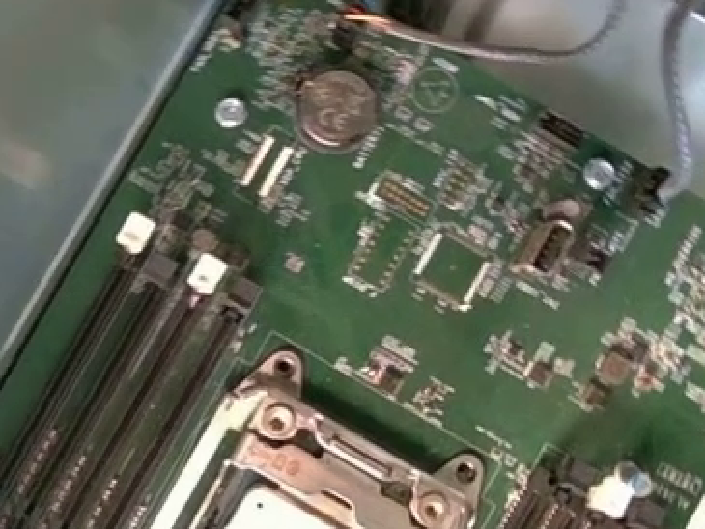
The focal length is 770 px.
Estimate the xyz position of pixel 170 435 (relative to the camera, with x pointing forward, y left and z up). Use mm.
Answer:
(195, 47, -44)

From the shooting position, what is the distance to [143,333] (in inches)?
7.68

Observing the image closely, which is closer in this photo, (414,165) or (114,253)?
(114,253)

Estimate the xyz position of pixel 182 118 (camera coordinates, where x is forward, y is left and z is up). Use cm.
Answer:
(20.2, 4.6, 3.9)

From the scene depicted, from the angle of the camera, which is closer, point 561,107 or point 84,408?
point 84,408

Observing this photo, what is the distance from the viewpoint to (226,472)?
0.652ft

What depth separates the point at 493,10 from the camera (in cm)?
22.8

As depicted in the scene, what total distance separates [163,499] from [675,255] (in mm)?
153

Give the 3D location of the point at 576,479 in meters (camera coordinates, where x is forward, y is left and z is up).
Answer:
(0.196, -0.055, -0.053)

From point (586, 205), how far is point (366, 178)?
6.0 centimetres

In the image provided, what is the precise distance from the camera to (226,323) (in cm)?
19.5

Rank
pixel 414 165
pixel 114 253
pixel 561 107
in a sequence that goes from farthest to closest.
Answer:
pixel 561 107 > pixel 414 165 > pixel 114 253

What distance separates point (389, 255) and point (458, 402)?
4.4 cm

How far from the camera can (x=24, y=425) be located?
193 millimetres

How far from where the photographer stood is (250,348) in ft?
0.666

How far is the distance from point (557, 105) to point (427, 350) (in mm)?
83

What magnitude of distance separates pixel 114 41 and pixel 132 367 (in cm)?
8.6

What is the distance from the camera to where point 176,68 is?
20.0cm

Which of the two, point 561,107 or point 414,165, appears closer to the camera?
point 414,165

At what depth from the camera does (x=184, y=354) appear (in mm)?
198

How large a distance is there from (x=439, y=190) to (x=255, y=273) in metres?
0.054

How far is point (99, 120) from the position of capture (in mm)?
166

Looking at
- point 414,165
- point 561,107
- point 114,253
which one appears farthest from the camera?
point 561,107
